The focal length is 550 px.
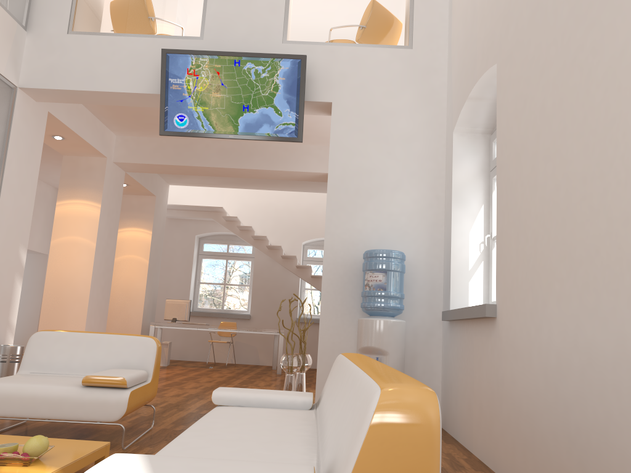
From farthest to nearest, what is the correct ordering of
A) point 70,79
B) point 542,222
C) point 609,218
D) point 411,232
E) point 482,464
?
point 70,79 > point 411,232 > point 482,464 > point 542,222 > point 609,218

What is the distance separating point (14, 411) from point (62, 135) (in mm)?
4544

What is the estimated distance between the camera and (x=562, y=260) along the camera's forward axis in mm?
2472

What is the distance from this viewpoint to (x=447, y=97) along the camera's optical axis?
5348 mm

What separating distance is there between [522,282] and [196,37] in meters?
4.14

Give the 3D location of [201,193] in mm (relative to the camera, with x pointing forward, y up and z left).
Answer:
(11863, 943, 2481)

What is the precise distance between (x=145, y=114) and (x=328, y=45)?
9.33 ft

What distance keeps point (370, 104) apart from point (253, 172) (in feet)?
9.96

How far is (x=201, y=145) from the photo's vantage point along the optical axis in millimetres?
7903

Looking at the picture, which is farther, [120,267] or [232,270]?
[232,270]

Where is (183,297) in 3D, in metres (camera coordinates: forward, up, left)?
(11.48, -1.28, 2.78)

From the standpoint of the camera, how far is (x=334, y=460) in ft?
4.67

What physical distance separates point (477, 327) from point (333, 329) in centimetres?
154

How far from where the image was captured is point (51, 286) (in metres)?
7.40

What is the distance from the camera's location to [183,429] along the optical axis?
3993 mm

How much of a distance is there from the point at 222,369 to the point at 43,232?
4814 millimetres

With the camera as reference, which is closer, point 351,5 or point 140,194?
point 351,5

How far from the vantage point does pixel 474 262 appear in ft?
15.7

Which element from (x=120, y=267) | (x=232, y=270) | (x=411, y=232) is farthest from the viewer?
(x=232, y=270)

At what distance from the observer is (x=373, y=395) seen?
4.21 ft

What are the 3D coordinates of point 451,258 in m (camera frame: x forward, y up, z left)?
(4.78, -0.19, -1.19)

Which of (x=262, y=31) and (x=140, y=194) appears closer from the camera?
(x=262, y=31)

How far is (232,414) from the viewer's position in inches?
100
